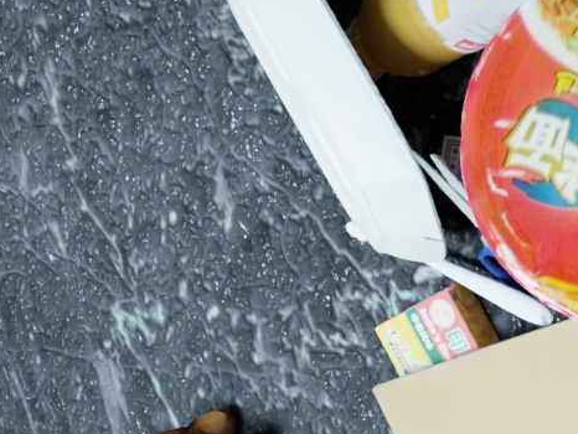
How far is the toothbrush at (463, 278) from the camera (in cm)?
75.2
